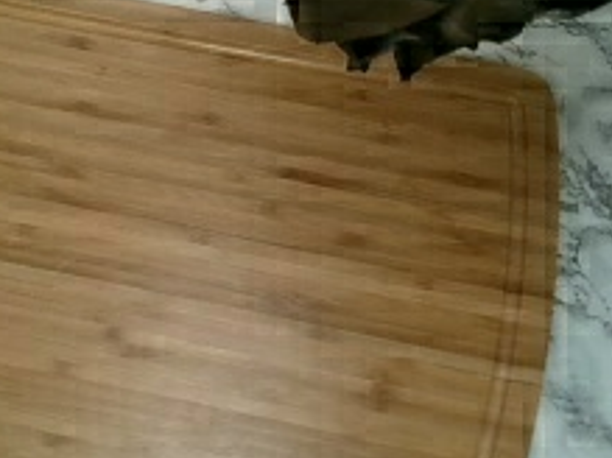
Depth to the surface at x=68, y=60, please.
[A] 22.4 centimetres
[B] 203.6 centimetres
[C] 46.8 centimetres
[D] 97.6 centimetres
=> [C]
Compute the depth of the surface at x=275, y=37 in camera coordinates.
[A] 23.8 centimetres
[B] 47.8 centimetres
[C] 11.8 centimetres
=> [B]
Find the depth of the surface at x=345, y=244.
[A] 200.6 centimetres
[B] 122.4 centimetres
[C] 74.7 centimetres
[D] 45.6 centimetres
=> [D]
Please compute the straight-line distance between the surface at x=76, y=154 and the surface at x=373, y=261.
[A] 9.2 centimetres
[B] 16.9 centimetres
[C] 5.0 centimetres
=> [B]
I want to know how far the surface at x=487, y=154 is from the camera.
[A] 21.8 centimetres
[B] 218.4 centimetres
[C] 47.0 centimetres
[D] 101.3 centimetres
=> [C]
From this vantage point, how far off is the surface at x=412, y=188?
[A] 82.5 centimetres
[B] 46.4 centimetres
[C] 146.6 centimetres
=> [B]
